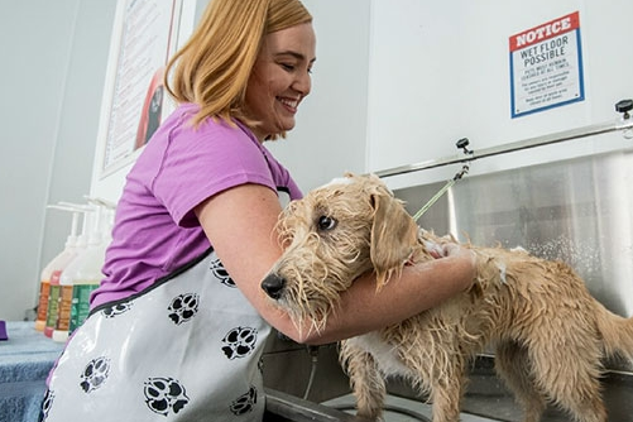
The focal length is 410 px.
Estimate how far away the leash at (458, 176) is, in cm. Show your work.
Edges: (466, 137), (416, 221)
Physical size: about 31.1 cm
Apparent size = sqrt((466 - 416)^2 + (221 - 137)^2) = 98 px
Depth = focal length * physical size / apparent size = 410 * 31.1 / 98 = 130.1 cm
